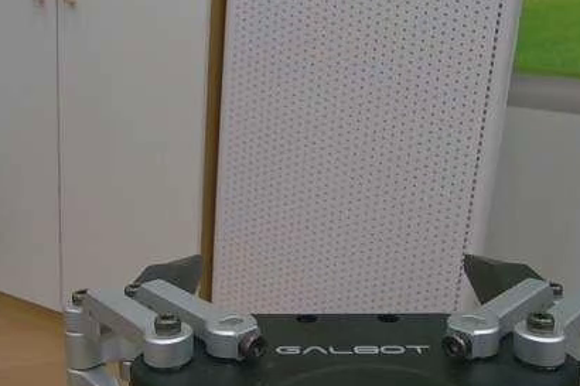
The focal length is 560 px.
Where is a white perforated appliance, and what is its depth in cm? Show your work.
Location: (371, 30)
Opposite edges: (222, 105), (502, 118)
Size in the image = sqrt((502 - 222)**2 + (118 - 105)**2) = 280 px
Physical size ~ 54.9 cm
Depth = focal length * physical size / size in the image = 560 * 54.9 / 280 = 109.8 cm
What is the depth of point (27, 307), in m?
1.547
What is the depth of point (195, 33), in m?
1.141
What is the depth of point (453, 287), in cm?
104.0
